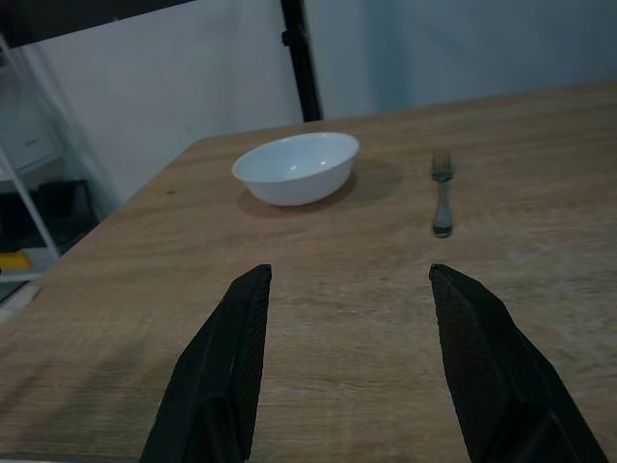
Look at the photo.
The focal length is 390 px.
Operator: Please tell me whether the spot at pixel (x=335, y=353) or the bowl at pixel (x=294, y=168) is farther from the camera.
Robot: The bowl at pixel (x=294, y=168).
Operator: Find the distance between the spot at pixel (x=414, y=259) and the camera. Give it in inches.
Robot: 12.0 inches.
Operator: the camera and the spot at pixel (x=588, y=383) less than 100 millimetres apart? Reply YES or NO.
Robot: NO.
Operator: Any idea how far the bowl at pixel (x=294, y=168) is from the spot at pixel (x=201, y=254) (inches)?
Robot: 7.2 inches.
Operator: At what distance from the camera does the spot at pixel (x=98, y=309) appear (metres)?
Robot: 0.327 metres.
